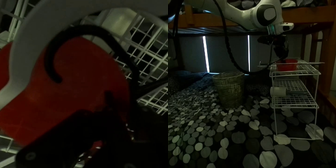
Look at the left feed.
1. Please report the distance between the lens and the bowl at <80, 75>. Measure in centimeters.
Depth: 13.7 cm.
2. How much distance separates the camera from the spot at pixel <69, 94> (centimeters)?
The spot at pixel <69, 94> sits about 14.5 cm away.
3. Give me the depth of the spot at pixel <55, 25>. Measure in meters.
Its depth is about 0.101 m.
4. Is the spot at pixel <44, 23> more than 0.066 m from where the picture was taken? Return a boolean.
true
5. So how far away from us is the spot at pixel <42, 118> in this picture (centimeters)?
15.2 cm or so.
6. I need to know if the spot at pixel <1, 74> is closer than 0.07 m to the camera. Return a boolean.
false
